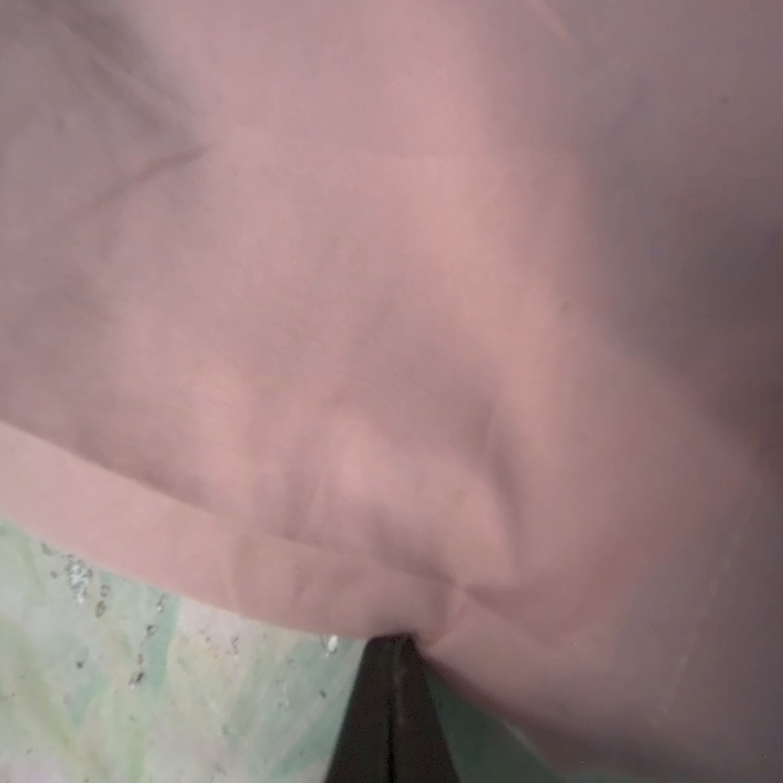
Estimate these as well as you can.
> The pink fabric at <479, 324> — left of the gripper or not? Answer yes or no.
No.
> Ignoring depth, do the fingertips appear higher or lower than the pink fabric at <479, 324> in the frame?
Lower.
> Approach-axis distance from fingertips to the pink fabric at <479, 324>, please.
2.4 cm.
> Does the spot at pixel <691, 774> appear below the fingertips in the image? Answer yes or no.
Yes.
